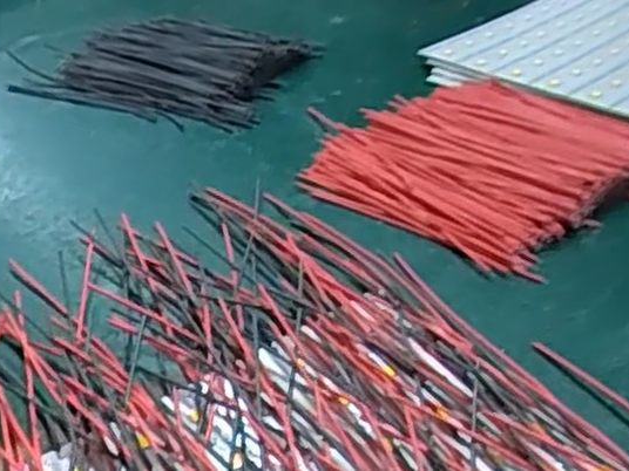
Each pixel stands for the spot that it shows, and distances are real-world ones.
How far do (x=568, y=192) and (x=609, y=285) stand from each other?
0.049m

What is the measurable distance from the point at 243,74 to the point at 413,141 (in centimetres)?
13.1

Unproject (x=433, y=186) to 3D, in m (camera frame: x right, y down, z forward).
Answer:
(0.052, -0.021, 0.365)

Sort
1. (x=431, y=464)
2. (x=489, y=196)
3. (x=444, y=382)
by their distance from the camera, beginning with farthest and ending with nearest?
(x=489, y=196)
(x=444, y=382)
(x=431, y=464)

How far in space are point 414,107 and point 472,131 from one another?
0.129 feet

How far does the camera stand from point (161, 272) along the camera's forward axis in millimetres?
334

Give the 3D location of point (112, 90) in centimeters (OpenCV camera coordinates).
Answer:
(-12.0, -8.6, 49.8)

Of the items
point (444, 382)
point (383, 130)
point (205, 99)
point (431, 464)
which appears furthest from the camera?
point (205, 99)

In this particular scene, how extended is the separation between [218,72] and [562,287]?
0.824 feet

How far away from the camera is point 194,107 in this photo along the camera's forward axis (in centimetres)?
46.9

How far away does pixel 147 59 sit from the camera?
503mm

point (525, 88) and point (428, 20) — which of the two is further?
point (428, 20)

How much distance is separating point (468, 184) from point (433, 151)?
0.028 meters

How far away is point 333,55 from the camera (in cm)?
53.3

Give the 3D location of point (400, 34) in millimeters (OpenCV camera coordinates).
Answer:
(55, -129, 539)

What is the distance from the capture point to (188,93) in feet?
1.562

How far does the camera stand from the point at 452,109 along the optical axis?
16.26 inches

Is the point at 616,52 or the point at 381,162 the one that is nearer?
the point at 381,162

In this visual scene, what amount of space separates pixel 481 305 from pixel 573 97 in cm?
17.0

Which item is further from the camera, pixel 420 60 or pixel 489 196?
pixel 420 60

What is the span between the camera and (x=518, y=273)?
0.323 m

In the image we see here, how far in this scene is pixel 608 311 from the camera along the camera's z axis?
0.298 m

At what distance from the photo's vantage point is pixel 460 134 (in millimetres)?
393
